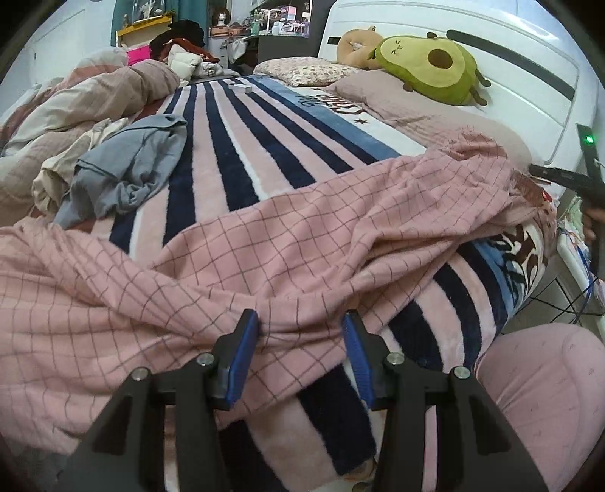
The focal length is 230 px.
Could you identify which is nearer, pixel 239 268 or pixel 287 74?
pixel 239 268

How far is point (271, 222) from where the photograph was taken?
0.18 metres

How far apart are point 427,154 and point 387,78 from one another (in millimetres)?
560

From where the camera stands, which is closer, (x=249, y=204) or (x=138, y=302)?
(x=138, y=302)

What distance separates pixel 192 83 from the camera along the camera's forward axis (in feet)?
4.20

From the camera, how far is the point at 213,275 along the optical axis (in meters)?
0.15

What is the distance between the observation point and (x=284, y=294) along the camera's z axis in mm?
144

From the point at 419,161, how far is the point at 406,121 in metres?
0.29

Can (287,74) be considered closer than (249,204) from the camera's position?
No

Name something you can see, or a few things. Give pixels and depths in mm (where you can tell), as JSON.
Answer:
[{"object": "white headboard", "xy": [529, 75]}, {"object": "grey garment", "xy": [128, 166], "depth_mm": 213}, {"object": "striped blanket", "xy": [227, 159], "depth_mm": 299}, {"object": "pink checked pants", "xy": [234, 257], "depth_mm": 156}, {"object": "crumpled duvet", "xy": [75, 102]}, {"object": "green avocado plush", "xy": [431, 68]}]

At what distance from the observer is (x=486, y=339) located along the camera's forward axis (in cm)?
15.8

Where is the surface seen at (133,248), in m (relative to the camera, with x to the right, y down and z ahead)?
(-0.158, -0.006, 0.179)

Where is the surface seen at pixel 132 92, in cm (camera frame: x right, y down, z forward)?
(-53.6, -52.0, 45.2)

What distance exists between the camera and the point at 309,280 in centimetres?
15.1

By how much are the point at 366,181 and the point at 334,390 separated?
18.4cm

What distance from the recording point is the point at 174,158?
0.898 feet

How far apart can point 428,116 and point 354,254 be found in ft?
1.52

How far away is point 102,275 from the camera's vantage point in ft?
0.36
